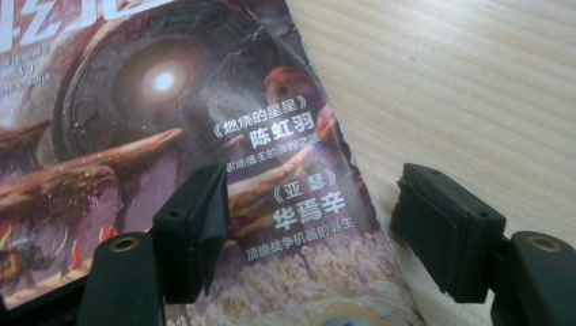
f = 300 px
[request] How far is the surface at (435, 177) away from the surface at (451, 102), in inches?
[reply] 2.4
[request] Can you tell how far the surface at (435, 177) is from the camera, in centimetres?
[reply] 8.2
